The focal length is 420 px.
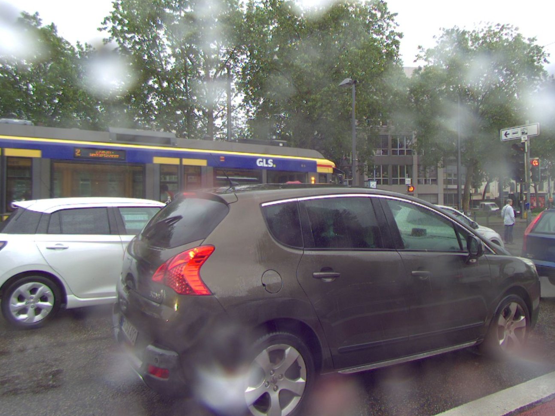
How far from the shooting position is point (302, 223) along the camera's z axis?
3.08m

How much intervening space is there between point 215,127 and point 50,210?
33878 mm

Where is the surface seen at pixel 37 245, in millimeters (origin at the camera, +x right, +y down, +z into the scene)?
(-2777, 416, 4910)

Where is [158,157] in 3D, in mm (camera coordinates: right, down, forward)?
(-3261, -1344, 11573)

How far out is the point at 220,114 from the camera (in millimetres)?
40890

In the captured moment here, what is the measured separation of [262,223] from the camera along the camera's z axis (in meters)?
2.83

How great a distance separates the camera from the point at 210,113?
37907mm

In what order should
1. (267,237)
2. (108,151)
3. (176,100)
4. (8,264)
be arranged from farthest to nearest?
1. (176,100)
2. (108,151)
3. (8,264)
4. (267,237)

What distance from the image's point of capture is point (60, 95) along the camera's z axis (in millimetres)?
47187

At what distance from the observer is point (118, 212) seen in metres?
5.60

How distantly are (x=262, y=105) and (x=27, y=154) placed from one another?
3699 centimetres

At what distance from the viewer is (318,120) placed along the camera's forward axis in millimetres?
31944

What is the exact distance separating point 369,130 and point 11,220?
4703cm

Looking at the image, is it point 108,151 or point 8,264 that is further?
point 108,151

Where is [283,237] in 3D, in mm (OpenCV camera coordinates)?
(41, 186, 2834)

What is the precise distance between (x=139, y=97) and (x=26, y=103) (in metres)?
19.2

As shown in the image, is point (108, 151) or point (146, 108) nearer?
point (108, 151)

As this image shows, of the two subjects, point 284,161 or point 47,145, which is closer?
point 47,145

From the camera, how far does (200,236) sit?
2.67 metres

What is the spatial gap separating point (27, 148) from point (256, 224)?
9.27 meters

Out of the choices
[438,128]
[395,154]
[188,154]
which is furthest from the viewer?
[395,154]

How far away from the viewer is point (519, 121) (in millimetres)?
15945

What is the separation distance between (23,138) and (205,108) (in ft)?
88.9
